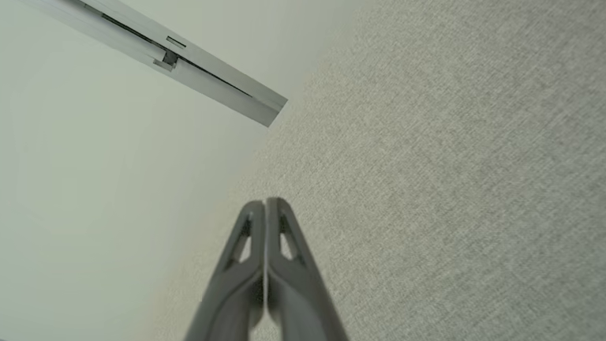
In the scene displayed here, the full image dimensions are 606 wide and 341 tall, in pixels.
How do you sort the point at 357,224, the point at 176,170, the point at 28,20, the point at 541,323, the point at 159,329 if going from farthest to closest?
the point at 176,170
the point at 28,20
the point at 159,329
the point at 357,224
the point at 541,323

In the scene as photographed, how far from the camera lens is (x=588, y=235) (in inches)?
5.79

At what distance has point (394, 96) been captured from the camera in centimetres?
26.4

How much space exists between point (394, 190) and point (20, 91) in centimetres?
75.4

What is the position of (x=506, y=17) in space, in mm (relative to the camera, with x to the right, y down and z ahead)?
(105, -80, 218)

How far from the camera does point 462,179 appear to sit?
0.195 metres

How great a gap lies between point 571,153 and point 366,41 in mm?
205

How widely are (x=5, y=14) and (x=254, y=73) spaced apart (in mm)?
444

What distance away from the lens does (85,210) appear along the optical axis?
841mm

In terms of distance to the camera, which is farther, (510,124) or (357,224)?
(357,224)

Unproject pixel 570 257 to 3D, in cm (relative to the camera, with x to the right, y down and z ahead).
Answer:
(9.5, 3.1, 14.8)

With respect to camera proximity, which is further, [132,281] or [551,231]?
[132,281]

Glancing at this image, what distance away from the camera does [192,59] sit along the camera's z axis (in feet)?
2.293

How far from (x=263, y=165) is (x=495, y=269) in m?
0.268

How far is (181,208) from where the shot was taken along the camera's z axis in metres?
0.884

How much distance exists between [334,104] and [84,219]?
2.522 ft

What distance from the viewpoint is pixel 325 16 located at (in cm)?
70.0

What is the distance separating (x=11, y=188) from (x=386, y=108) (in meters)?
0.868

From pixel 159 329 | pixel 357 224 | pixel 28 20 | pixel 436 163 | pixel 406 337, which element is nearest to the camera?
pixel 406 337

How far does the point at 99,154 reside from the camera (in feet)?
2.537

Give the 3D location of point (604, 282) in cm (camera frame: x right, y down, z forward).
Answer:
(9.9, 3.7, 13.8)

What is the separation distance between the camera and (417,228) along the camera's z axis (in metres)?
0.204

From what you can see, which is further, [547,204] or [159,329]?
[159,329]
